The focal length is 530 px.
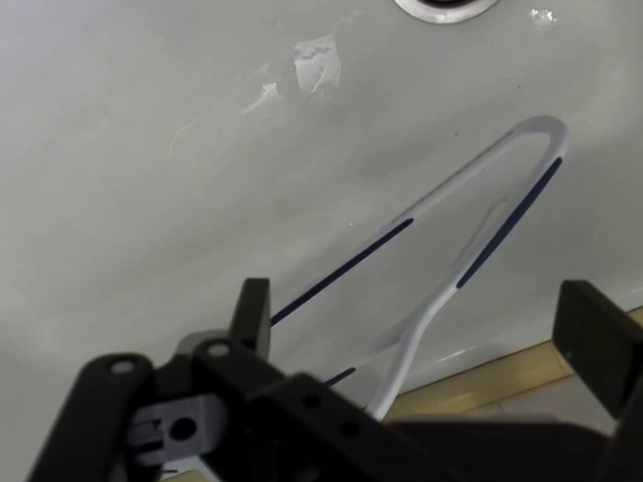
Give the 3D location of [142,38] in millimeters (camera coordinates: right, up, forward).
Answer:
(-141, 160, 418)

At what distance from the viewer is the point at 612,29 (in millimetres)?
424

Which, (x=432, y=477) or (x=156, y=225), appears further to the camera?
(x=156, y=225)

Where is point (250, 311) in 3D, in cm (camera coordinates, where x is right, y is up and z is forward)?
(-1.8, -1.8, 13.4)

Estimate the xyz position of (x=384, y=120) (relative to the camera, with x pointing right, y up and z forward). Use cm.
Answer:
(5.5, 10.5, 46.7)

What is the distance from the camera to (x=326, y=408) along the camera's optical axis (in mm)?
89

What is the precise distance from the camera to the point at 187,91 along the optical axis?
17.47 inches

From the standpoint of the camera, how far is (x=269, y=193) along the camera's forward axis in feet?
1.64

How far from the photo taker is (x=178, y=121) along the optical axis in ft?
1.50

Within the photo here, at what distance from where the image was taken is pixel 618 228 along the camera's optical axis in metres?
0.40

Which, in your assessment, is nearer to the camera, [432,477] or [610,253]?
[432,477]

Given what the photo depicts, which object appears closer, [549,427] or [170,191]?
[549,427]

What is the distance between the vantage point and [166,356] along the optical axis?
0.61 meters

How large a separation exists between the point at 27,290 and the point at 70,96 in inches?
8.84

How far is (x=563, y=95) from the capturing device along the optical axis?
1.494ft

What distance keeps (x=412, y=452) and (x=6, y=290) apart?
577 millimetres

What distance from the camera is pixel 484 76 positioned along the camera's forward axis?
0.45m

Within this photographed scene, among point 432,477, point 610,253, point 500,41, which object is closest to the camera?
point 432,477

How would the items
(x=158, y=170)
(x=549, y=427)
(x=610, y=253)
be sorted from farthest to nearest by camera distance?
(x=158, y=170), (x=610, y=253), (x=549, y=427)

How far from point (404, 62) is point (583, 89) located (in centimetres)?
15.2

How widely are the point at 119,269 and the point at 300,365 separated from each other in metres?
0.22

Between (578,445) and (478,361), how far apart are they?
1.077 feet

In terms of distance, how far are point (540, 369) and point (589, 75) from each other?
0.801 feet
